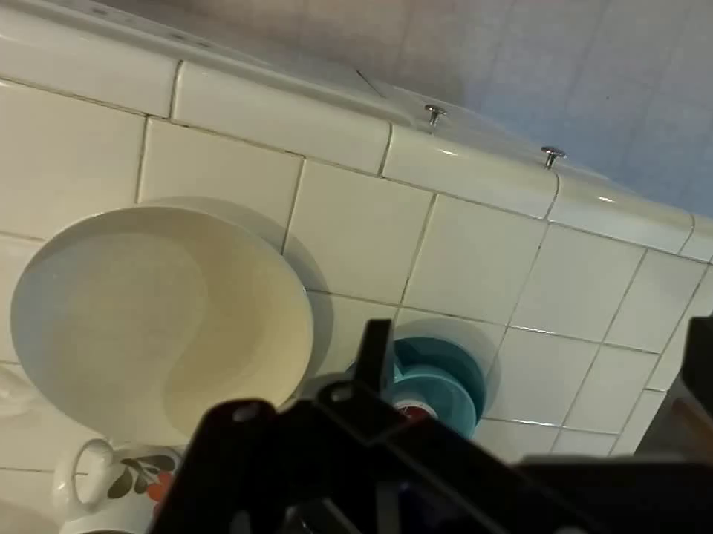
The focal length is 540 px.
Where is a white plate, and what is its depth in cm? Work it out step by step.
Location: (144, 312)
Edges: (28, 375), (288, 267)
Apparent size = sqrt((288 - 28)^2 + (375 - 267)^2) = 282 px
Physical size ≈ 21.3 cm
Depth = focal length * physical size / apparent size = 540 * 21.3 / 282 = 40.8 cm
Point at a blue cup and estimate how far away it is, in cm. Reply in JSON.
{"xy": [453, 398], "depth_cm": 47.8}
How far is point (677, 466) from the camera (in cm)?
9.5
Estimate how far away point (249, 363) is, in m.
0.475
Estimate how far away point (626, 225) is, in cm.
51.3
